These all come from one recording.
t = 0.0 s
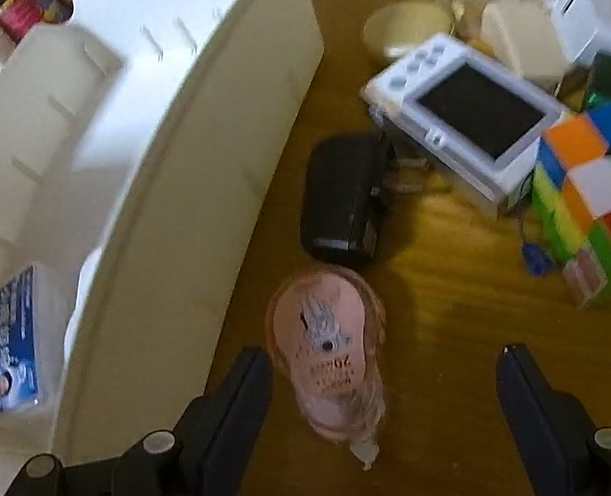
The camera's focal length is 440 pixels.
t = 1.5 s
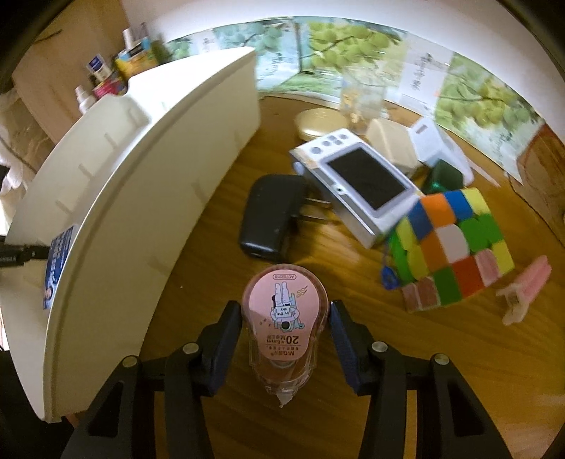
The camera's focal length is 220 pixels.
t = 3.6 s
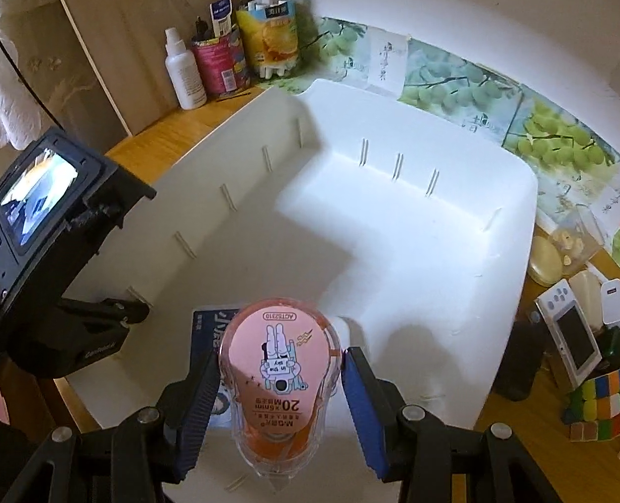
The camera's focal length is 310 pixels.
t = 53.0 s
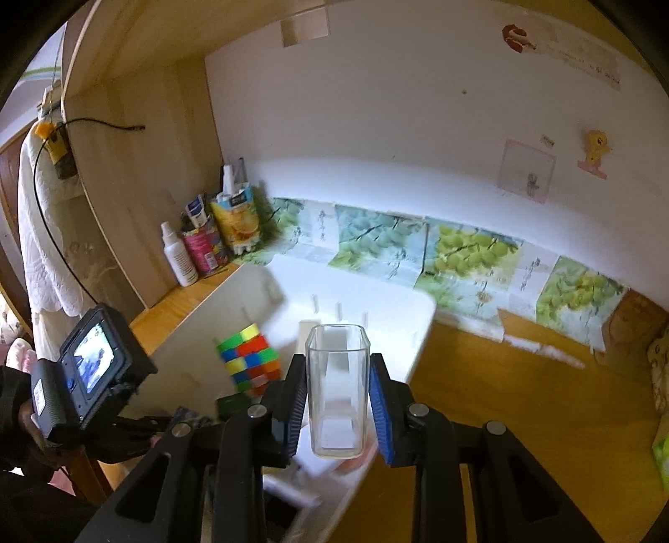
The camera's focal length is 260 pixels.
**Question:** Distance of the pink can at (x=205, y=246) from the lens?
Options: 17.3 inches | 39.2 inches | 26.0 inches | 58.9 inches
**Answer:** 17.3 inches

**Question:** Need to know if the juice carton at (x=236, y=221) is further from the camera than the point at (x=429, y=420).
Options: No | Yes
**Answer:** Yes

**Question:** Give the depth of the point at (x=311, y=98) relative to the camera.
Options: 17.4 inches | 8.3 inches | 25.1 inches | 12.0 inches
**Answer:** 12.0 inches

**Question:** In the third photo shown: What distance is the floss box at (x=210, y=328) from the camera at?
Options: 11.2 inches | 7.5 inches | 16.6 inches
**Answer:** 7.5 inches

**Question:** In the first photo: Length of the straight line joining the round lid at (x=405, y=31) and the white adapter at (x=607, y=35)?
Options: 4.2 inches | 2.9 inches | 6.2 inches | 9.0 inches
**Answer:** 4.2 inches

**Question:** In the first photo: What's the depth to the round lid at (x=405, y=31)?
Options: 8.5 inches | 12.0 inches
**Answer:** 8.5 inches

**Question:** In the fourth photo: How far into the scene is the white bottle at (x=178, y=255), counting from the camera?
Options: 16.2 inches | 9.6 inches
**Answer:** 16.2 inches

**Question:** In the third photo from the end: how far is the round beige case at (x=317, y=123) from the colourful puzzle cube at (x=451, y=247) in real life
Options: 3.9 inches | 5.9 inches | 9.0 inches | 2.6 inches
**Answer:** 5.9 inches

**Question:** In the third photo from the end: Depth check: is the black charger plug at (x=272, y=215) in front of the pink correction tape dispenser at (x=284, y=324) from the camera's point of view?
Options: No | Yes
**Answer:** No

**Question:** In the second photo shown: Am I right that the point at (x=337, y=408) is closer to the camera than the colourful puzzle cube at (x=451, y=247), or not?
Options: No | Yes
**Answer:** No

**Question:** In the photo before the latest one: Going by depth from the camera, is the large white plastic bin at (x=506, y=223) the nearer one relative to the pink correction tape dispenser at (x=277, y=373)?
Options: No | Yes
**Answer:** No

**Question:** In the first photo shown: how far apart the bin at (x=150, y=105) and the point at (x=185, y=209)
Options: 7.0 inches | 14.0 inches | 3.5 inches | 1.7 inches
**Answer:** 7.0 inches

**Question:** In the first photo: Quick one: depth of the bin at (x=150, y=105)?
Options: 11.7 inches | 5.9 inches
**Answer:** 11.7 inches

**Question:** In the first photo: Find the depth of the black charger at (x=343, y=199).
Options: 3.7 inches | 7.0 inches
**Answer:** 7.0 inches

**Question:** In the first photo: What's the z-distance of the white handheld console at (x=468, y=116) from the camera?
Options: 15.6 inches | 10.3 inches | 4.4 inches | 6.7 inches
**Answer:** 6.7 inches

